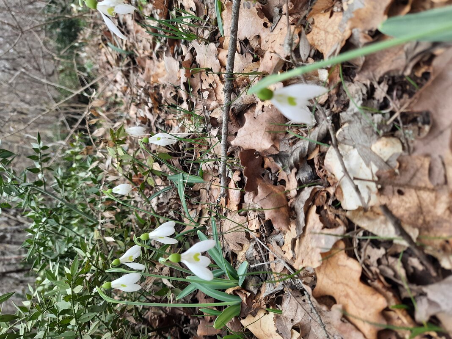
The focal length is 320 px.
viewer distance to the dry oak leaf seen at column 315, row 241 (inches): 8
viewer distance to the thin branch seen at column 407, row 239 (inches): 6
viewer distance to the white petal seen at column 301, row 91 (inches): 6
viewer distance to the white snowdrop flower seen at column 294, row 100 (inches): 6
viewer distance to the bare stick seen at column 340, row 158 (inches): 7
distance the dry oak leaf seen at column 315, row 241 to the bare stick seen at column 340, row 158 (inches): 2
